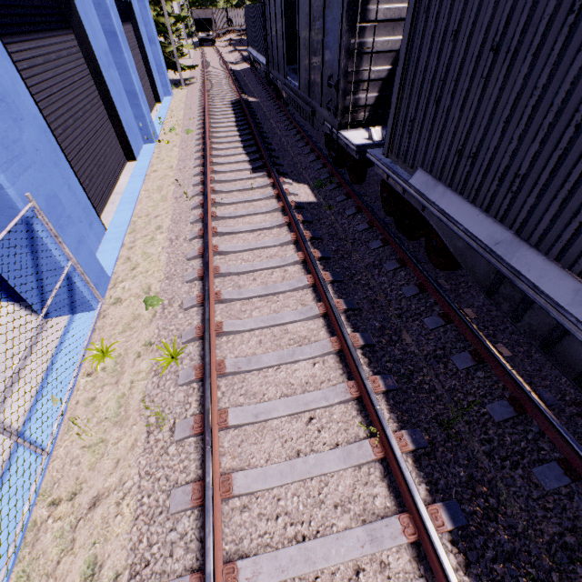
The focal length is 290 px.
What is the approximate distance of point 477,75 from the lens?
3.80 metres

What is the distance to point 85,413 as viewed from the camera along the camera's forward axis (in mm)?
4117

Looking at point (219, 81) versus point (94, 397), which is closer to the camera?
point (94, 397)

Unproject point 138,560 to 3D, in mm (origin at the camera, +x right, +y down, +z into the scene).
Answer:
(-1556, 2754, 2973)

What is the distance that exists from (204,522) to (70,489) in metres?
1.78

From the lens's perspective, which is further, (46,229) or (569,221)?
(46,229)

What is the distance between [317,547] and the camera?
2883 millimetres

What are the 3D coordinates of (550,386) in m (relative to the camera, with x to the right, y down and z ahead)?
(3.58, 1.31, 4.01)

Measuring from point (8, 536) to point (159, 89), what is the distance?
72.9 ft

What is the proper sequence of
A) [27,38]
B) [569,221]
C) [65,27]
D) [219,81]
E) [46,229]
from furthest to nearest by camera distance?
[219,81]
[65,27]
[27,38]
[46,229]
[569,221]

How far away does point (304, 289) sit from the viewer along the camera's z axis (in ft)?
18.4

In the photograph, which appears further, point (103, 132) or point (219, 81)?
point (219, 81)

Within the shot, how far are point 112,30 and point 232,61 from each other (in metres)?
27.5

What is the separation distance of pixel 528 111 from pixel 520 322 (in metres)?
2.46

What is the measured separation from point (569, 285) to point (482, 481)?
2383 mm

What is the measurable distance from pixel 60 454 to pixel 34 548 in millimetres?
946

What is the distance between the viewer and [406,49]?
196 inches

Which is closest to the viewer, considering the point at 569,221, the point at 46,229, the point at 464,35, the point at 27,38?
the point at 569,221

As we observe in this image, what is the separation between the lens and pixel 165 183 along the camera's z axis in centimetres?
965

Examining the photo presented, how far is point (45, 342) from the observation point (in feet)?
16.4

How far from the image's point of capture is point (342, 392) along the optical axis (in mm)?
3975

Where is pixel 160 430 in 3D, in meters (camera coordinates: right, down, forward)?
(-1.73, 1.86, 3.87)

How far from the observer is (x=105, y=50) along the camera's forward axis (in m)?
9.93
